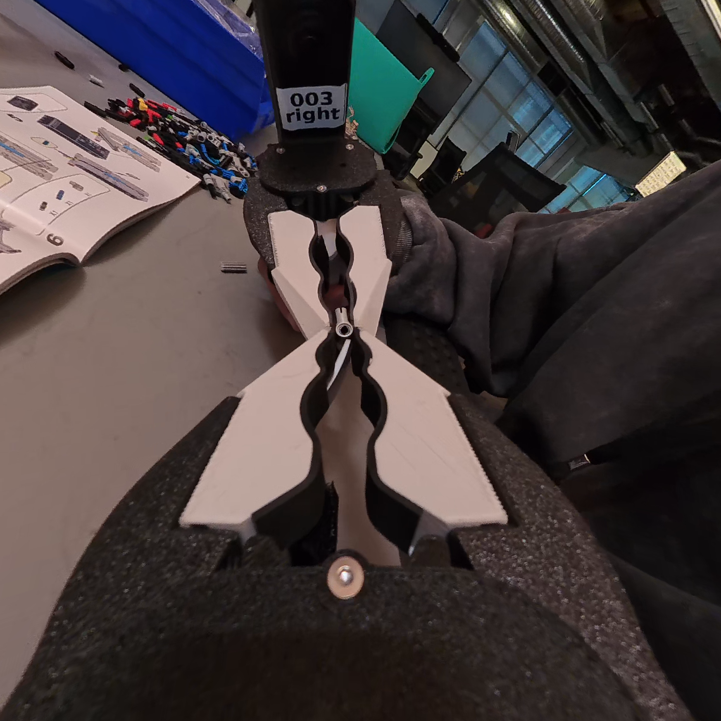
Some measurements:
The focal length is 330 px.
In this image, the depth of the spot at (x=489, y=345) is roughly 16.4 in.
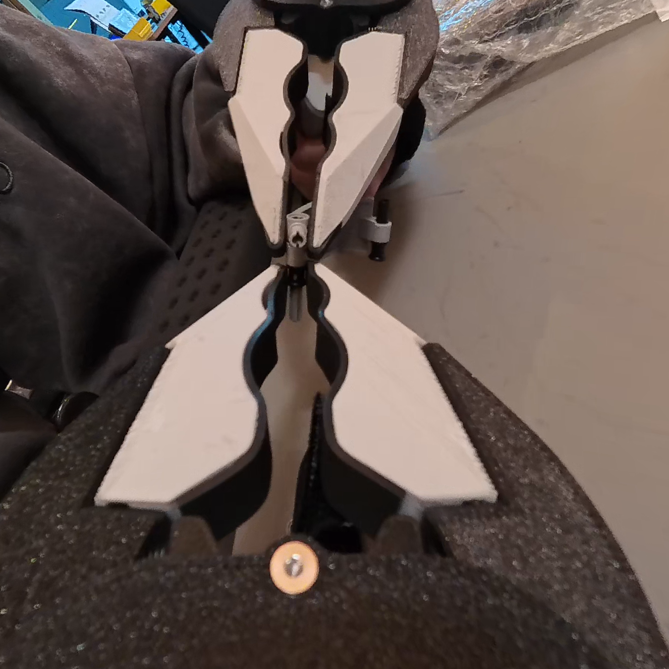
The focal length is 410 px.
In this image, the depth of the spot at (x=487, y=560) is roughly 2.4 in.
